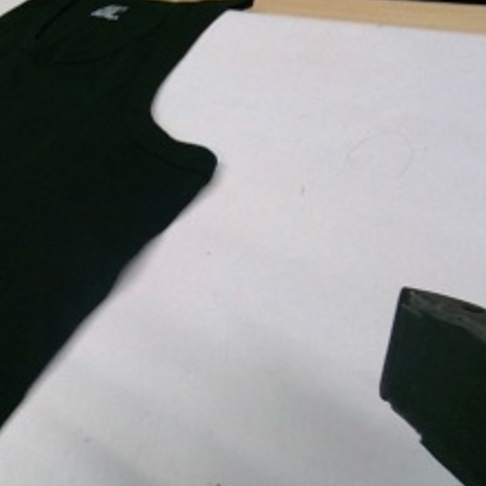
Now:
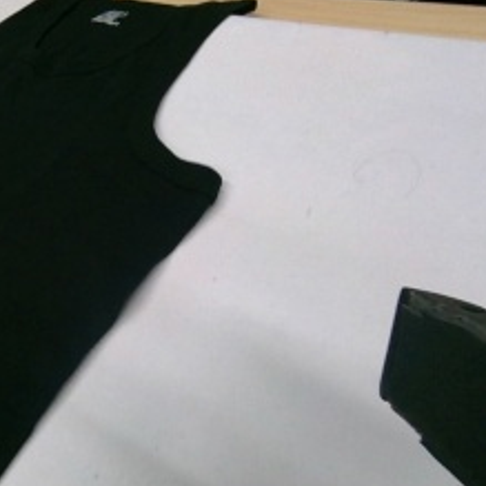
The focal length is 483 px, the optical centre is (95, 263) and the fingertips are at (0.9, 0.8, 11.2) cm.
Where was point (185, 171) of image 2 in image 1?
[180, 152]
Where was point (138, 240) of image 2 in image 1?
[133, 216]
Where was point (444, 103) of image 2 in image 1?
[438, 89]
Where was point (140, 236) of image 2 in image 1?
[135, 212]
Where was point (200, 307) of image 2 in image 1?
[194, 279]
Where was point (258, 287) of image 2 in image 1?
[252, 260]
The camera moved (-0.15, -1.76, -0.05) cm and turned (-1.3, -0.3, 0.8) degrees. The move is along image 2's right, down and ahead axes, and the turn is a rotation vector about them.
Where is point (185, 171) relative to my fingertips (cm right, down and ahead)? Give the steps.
Match in image 1: (180, 152)
Lens distortion: small
With the camera's turn undone = (180, 152) rotated by (1.3, 0.3, -0.8) degrees = (181, 139)
Disparity in y = 139 − 171 = -32 px
Pixels from centre = 139 − 263 = -124 px
Depth = (focal length × move down − pixels from centre × move ahead) ÷ disparity = (483 × (-1.76) − (-124) × (-0.05)) ÷ (-32) = (-850.08 − 6.2) ÷ (-32) = -856.28 ÷ (-32) = 26.8 cm
Right of the camera = (x − centre x) × depth ÷ focal length = (185 − 95) × 26.8 ÷ 483 = 5.0 cm
Down from the camera = (y − centre y) × depth ÷ focal length = (171 − 263) × 26.8 ÷ 483 = -5.1 cm
From the fingertips = (right, down, depth) − fingertips = (5.0, -5.1, 26.8) − (0.9, 0.8, 11.2) = (4.1, -5.9, 15.6) cm
Between the fingers? no
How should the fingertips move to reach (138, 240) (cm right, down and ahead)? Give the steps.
Match in image 1: (133, 216)
Lens distortion: small
With the camera's turn undone = (133, 216) rotated by (1.3, 0.3, -0.8) degrees = (135, 204)
Disparity in y = 204 − 240 = -36 px
Pixels from centre = 204 − 263 = -59 px
Depth = (focal length × move down − pixels from centre × move ahead) ÷ disparity = (483 × (-1.76) − (-59) × (-0.05)) ÷ (-36) = (-850.08 − 2.95) ÷ (-36) = -853.03 ÷ (-36) = 23.7 cm
Right of the camera = (x − centre x) × depth ÷ focal length = (138 − 95) × 23.7 ÷ 483 = 2.1 cm
Down from the camera = (y − centre y) × depth ÷ focal length = (240 − 263) × 23.7 ÷ 483 = -1.1 cm
From the fingertips = (right, down, depth) − fingertips = (2.1, -1.1, 23.7) − (0.9, 0.8, 11.2) = (1.2, -1.9, 12.5) cm
Between the fingers? no
